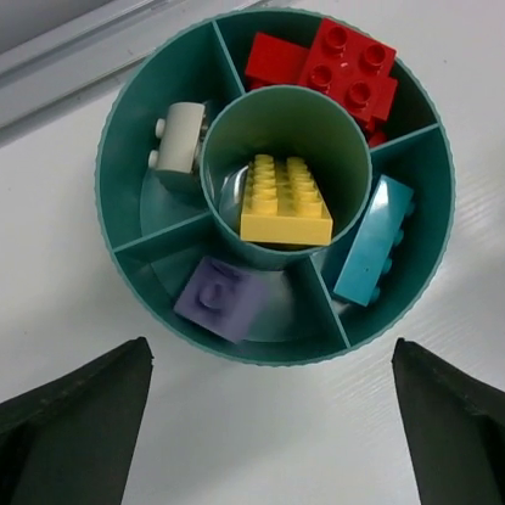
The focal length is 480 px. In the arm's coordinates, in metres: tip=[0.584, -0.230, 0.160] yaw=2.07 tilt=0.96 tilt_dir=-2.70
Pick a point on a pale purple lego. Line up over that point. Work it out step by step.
Pale purple lego: at (223, 297)
Where the gripper would land: (264, 345)
Offset right in the image ≈ -0.020 m
Offset up in the image ≈ 0.022 m
Image right, in the arm's axes = (cos(yaw), sin(yaw)) = (cos(2.07), sin(2.07)) = (-0.479, 0.878)
Image up, in the arm's axes = (-sin(yaw), cos(yaw)) = (-0.878, -0.479)
Move = offset right × image right + offset up × image up = -0.020 × (-0.479, 0.878) + 0.022 × (-0.878, -0.479) = (-0.010, -0.028) m
Target = tip + move = (0.584, -0.230) + (-0.010, -0.028) = (0.574, -0.258) m
Distance to move = √((-0.010)² + (-0.028)²) = 0.030 m
Lined up before moving (within 0.02 m)? 0.030 ≥ 0.02, so no
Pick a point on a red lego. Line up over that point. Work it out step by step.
Red lego: at (348, 66)
Where the gripper would land: (264, 345)
Offset right in the image ≈ 0.032 m
Offset up in the image ≈ 0.108 m
Image right, in the arm's axes = (cos(yaw), sin(yaw)) = (cos(2.07), sin(2.07)) = (-0.479, 0.878)
Image up, in the arm's axes = (-sin(yaw), cos(yaw)) = (-0.878, -0.479)
Move = offset right × image right + offset up × image up = 0.032 × (-0.479, 0.878) + 0.108 × (-0.878, -0.479) = (-0.110, -0.024) m
Target = tip + move = (0.584, -0.230) + (-0.110, -0.024) = (0.474, -0.254) m
Distance to move = √((-0.110)² + (-0.024)²) = 0.113 m
Lined up before moving (within 0.02 m)? 0.113 ≥ 0.02, so no
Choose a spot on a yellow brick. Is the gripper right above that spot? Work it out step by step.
Yellow brick: at (282, 206)
Where the gripper would land: (264, 345)
Offset right in the image ≈ 0.005 m
Offset up in the image ≈ 0.052 m
Image right, in the arm's axes = (cos(yaw), sin(yaw)) = (cos(2.07), sin(2.07)) = (-0.479, 0.878)
Image up, in the arm's axes = (-sin(yaw), cos(yaw)) = (-0.878, -0.479)
Move = offset right × image right + offset up × image up = 0.005 × (-0.479, 0.878) + 0.052 × (-0.878, -0.479) = (-0.048, -0.021) m
Target = tip + move = (0.584, -0.230) + (-0.048, -0.021) = (0.536, -0.251) m
Distance to move = √((-0.048)² + (-0.021)²) = 0.052 m
Lined up (within 0.02 m)? 0.052 ≥ 0.02, so no
